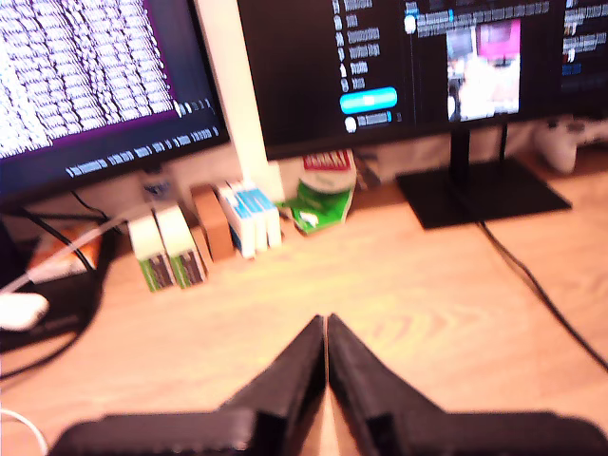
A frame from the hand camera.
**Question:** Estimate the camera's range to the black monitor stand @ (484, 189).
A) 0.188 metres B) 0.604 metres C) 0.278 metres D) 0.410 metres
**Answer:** B)

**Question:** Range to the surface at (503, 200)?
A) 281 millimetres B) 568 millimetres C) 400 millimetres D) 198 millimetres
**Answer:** B)

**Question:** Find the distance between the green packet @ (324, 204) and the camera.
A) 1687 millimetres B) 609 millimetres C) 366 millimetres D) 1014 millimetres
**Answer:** B)

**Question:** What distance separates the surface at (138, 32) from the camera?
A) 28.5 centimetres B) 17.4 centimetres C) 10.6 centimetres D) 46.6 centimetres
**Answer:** D)

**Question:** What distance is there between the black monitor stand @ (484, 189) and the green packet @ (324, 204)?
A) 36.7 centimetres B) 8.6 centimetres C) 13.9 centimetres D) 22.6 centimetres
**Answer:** D)

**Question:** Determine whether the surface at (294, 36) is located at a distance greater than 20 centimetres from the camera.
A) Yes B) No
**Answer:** A)

